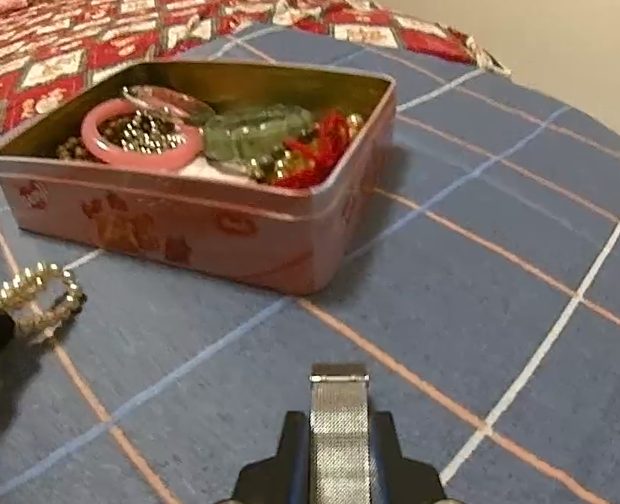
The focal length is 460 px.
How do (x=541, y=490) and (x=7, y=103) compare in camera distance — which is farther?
(x=7, y=103)

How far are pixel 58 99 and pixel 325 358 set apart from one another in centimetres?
42.5

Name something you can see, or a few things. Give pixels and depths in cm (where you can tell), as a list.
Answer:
- silver mesh watch band [340,488]
- pink bangle [139,138]
- green bracelet [251,131]
- round tabletop [608,220]: 23.4 cm

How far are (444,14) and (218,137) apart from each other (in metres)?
1.86

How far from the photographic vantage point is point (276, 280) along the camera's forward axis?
0.613ft

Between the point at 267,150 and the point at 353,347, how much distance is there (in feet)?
0.43

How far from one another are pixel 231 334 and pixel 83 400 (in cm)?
6.4

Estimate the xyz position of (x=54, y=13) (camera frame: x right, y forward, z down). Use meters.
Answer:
(-0.724, 1.021, -0.703)

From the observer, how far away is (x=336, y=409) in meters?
0.11

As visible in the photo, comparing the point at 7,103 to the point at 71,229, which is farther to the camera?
the point at 7,103

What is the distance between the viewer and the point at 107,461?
0.13m

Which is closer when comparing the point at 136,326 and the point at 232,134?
the point at 136,326

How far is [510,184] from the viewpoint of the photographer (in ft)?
0.86

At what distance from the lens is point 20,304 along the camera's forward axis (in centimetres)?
16.6

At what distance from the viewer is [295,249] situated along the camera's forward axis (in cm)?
17.5

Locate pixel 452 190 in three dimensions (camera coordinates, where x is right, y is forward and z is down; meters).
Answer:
(0.082, 0.253, -0.037)

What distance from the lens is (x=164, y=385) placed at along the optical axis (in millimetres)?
156

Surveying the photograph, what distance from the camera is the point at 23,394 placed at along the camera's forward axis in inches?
5.86
